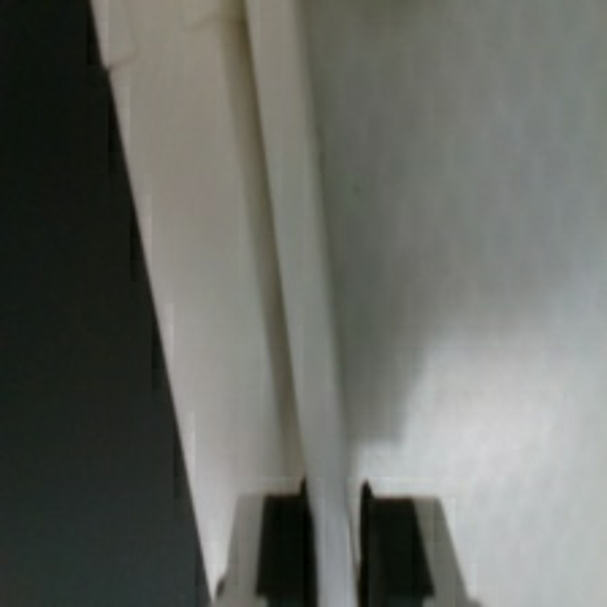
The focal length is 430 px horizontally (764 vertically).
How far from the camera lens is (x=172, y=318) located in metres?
0.080

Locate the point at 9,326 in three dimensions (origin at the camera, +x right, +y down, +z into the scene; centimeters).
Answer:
(-8.2, 0.4, 11.8)

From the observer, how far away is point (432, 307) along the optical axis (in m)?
0.084

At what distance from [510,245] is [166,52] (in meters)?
0.064

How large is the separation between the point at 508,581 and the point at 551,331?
0.106 ft

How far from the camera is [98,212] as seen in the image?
0.357 ft

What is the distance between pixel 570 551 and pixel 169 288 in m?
0.087

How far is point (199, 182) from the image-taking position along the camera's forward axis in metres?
0.075

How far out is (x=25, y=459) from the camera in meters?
0.125

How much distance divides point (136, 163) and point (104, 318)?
48 mm

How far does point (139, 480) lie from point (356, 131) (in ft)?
0.277

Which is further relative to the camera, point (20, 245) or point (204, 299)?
point (20, 245)

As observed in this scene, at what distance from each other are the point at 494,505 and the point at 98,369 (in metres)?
0.100

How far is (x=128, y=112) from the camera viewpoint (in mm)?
74

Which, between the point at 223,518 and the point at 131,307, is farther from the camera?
the point at 131,307

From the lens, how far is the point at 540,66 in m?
0.075

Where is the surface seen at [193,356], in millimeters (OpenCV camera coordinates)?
(-22, 6, 81)

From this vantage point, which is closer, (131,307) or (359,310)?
(359,310)

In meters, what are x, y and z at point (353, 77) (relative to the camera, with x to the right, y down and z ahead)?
(0.008, -0.023, 0.077)

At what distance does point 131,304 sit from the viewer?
0.112 metres

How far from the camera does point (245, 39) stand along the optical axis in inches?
2.83
